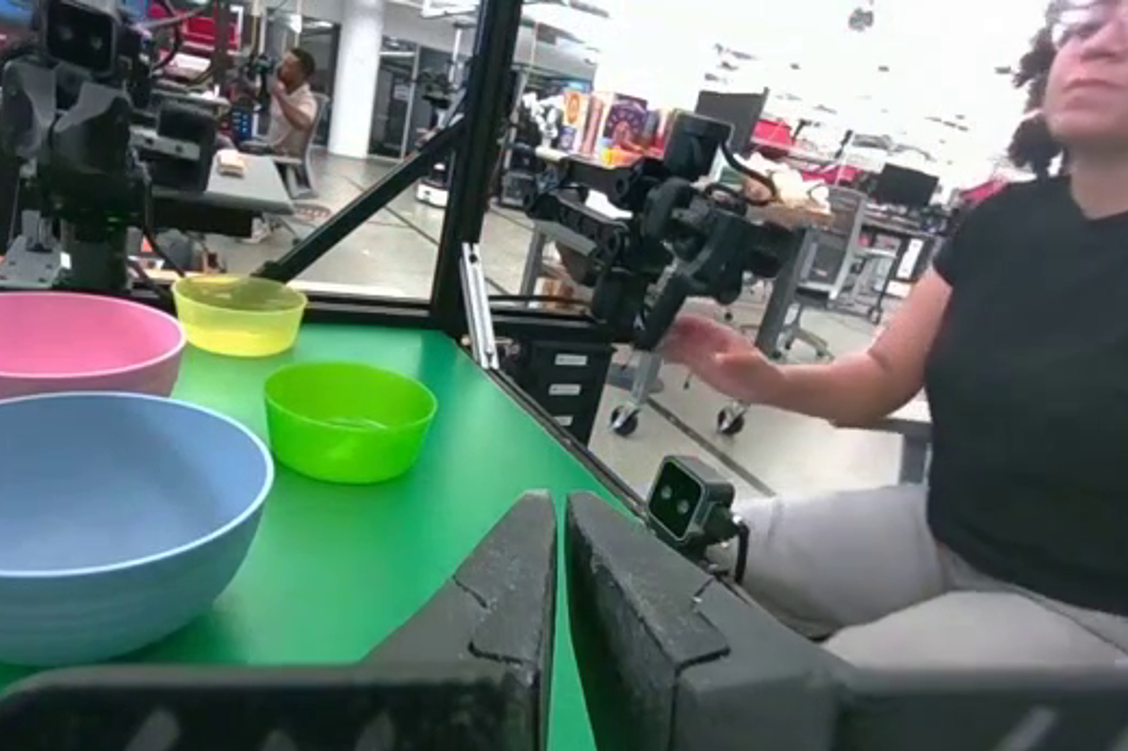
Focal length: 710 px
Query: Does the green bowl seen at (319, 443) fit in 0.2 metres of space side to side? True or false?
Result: true
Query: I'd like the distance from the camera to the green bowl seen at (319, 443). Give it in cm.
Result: Approximately 44.1 centimetres.
